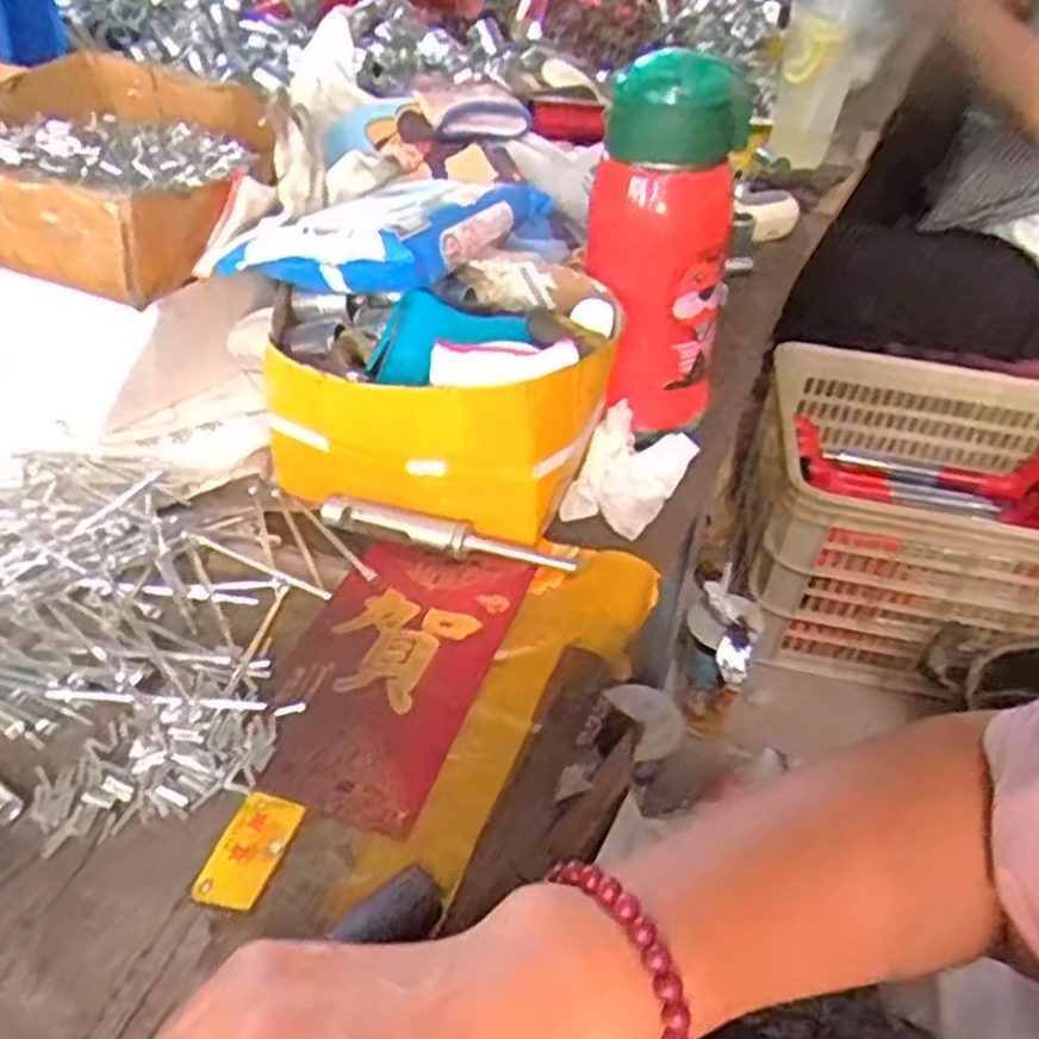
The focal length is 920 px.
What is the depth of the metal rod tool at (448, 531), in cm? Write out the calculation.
Edges: (319, 508), (578, 567)
True size parallel to the image plane ≈ 13.6 cm
Size in the image = √((578 − 319)² + (567 − 508)²) = 266 px
Depth = focal length × true size / size in the image = 920 × 13.6 / 266 = 47.0 cm
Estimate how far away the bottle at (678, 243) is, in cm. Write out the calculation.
Edges: (696, 49), (638, 438)
True size parallel to the image plane ≈ 22.0 cm
Size in the image = √((696 − 638)² + (438 − 49)²) = 393 px
Depth = focal length × true size / size in the image = 920 × 22.0 / 393 = 51.5 cm
